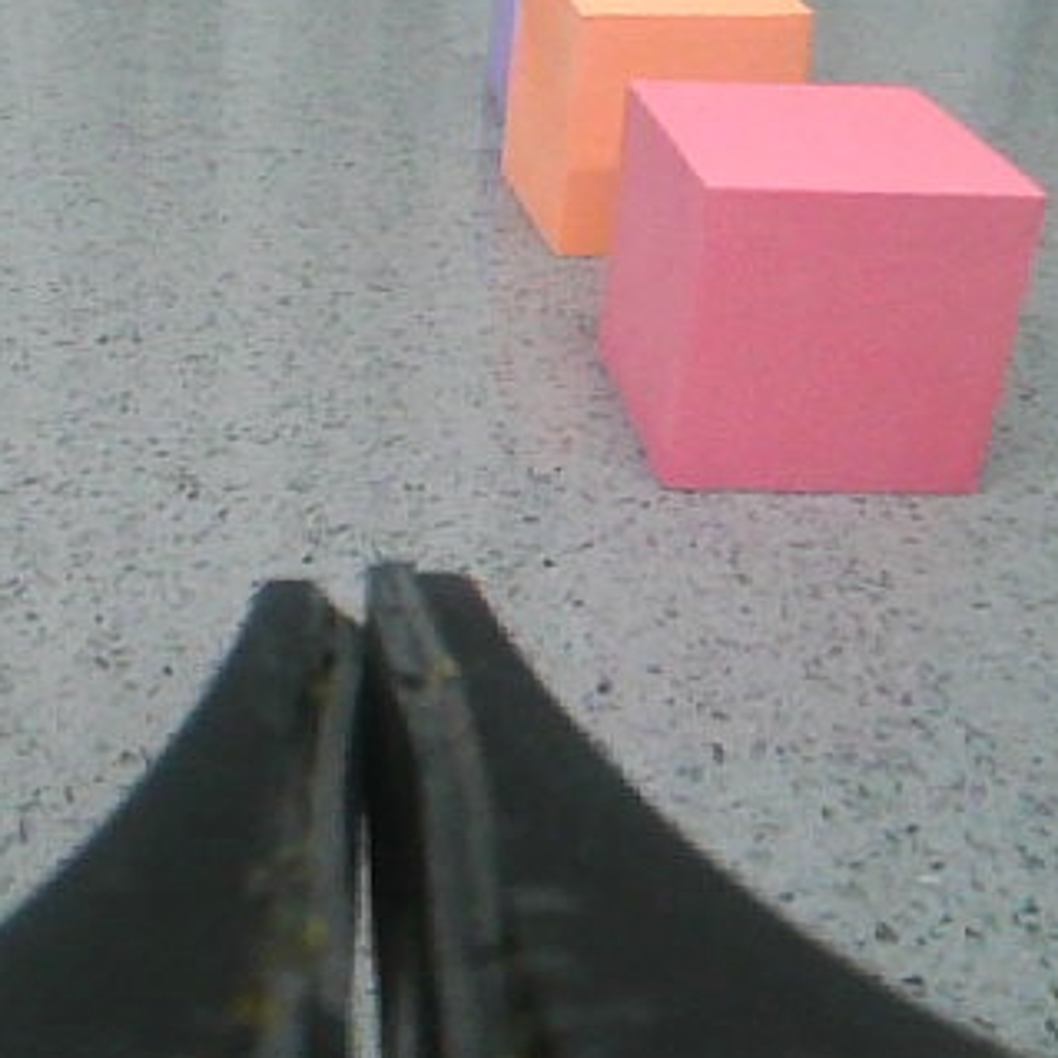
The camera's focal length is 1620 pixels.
Teleop here, how wide is the red-pink block located at (824, 240) so I can set the jaws? No need to be exact. Write numbers in words.
Eight centimetres
The orange block located at (608, 21) is how far from the camera? No need to be exact. Write numbers in words.
Thirty-eight centimetres
Tell me the distance from the viewpoint to the red-pink block located at (824, 240). No need to be exact. Write numbers in words.
Twenty-eight centimetres
